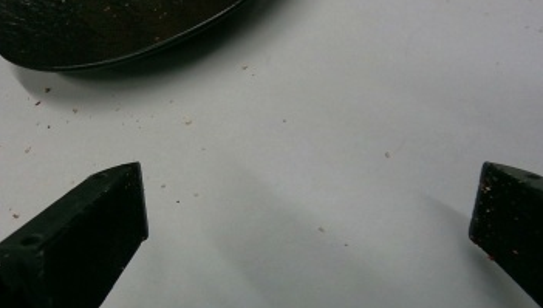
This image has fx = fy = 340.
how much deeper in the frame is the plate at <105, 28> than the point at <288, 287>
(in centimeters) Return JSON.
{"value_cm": 9.0}
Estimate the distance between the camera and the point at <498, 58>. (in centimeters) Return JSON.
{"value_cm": 13.4}
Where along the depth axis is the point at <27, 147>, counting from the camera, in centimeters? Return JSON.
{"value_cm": 16.9}
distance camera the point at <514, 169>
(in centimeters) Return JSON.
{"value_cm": 7.5}
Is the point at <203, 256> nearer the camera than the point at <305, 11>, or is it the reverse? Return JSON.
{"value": "point at <203, 256>"}
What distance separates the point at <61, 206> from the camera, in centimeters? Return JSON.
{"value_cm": 6.7}
